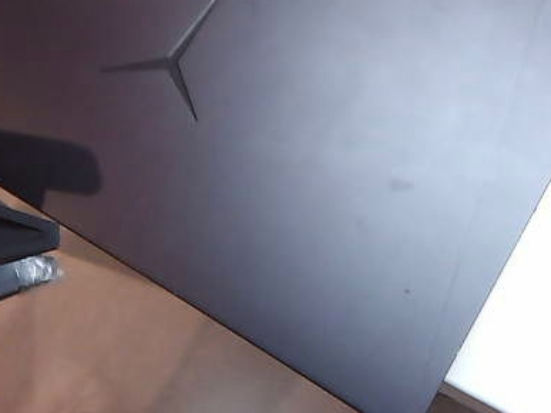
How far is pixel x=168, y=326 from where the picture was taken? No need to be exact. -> ~1057 millimetres
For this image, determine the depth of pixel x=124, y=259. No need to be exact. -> ~278 millimetres
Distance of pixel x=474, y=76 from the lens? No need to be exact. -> ~289 millimetres
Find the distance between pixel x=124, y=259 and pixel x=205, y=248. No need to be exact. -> ~37 millimetres
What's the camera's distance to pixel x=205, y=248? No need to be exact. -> ~274 millimetres
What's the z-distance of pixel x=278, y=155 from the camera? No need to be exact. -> ~288 millimetres
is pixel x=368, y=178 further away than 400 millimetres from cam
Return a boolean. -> false
